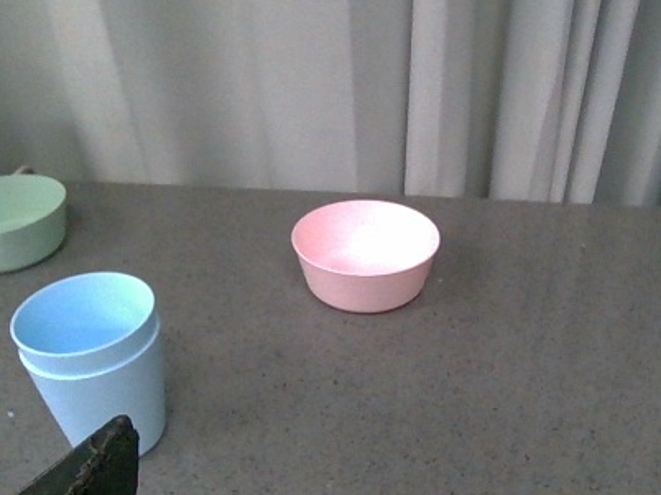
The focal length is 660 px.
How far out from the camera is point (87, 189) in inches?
28.76

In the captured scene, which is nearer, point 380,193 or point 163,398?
point 163,398

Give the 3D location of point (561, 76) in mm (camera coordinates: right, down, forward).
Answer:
(211, -156, 599)

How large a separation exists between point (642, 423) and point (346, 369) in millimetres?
201

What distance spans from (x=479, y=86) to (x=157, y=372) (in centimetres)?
42.9

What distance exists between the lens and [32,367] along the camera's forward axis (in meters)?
0.351

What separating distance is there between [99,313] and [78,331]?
17 mm

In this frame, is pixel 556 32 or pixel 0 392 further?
pixel 556 32

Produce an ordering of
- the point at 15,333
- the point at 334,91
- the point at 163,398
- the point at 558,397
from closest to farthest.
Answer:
the point at 15,333 → the point at 163,398 → the point at 558,397 → the point at 334,91

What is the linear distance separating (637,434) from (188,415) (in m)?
0.290

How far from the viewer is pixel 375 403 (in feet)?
1.420

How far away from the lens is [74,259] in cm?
60.7

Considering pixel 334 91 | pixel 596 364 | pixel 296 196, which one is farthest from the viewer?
pixel 296 196

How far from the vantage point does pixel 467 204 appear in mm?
687

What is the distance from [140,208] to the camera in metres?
0.693

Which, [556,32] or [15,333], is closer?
[15,333]

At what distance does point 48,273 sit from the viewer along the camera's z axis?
586 mm

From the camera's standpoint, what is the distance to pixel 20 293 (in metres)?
0.559

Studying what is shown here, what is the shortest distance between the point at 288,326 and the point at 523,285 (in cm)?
20.5

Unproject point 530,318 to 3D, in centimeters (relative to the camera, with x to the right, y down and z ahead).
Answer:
(15.8, 5.6, 51.1)

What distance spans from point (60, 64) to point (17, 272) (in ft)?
0.803

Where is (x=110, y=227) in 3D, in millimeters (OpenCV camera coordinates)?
(-216, -19, 654)

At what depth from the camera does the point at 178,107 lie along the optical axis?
0.712 m
